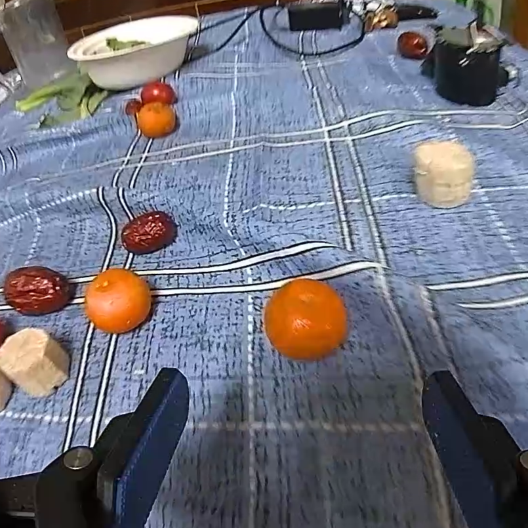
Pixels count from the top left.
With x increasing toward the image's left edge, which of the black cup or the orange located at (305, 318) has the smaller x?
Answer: the black cup
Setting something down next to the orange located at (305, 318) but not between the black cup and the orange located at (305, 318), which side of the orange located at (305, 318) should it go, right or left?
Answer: left
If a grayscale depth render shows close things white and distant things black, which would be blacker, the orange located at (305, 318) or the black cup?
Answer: the black cup
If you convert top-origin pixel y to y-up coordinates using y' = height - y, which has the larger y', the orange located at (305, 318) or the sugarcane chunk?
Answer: the sugarcane chunk
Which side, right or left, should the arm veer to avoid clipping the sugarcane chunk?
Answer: left
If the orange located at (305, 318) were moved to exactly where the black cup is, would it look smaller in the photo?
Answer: yes
